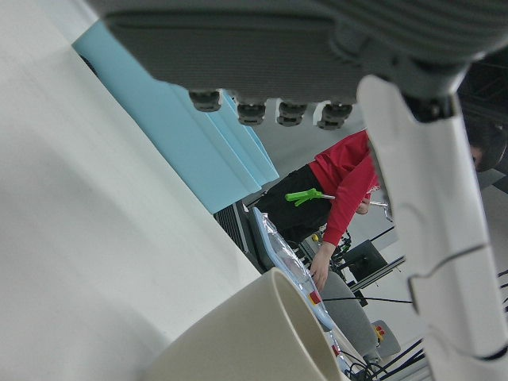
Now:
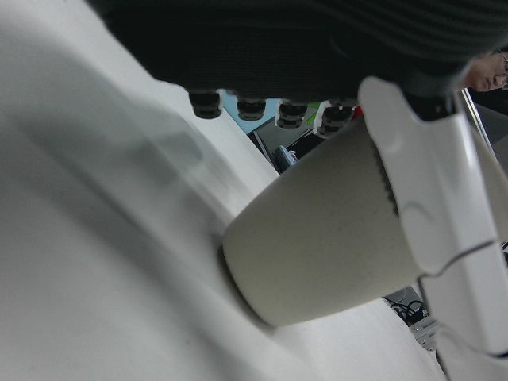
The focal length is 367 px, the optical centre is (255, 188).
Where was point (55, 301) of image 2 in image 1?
out of view
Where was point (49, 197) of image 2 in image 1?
out of view
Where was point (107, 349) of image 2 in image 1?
out of view
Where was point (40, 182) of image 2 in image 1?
out of view
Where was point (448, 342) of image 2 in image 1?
on the gripper
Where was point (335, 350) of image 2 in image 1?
out of view
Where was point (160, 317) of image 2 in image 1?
out of view
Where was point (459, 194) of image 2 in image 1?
moved
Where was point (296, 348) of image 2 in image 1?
out of view
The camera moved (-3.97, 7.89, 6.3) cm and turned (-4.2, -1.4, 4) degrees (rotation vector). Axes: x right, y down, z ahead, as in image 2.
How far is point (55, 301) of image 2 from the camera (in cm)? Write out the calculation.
Same point in image 1: out of view, so can't triangulate
Depth ≈ 7.9 cm
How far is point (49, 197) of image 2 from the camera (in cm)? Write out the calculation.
Same point in image 1: out of view, so can't triangulate
Depth ≈ 9.8 cm
